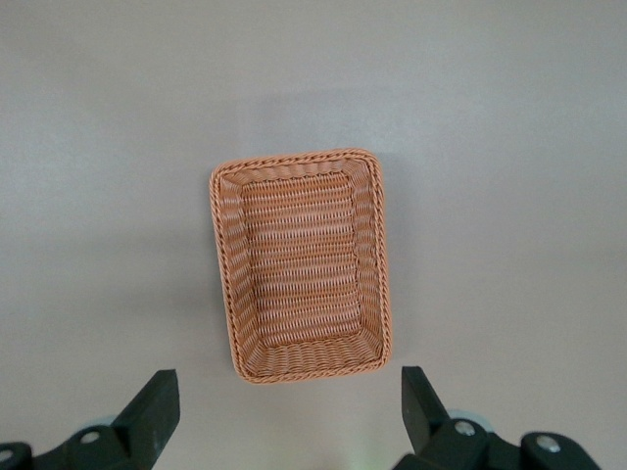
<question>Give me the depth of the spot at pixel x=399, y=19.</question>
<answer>About 56.1 cm.</answer>
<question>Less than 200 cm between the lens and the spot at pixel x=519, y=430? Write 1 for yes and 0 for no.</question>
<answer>1</answer>
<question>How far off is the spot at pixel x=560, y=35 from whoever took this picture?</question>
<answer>Close to 57.3 cm.</answer>
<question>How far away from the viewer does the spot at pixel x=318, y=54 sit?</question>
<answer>Close to 56.5 cm.</answer>
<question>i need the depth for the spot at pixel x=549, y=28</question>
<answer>Somewhere near 57.0 cm.</answer>
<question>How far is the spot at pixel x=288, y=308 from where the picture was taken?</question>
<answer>The depth is 62.7 cm.</answer>
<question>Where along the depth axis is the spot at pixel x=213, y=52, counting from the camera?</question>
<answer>The depth is 55.9 cm.</answer>
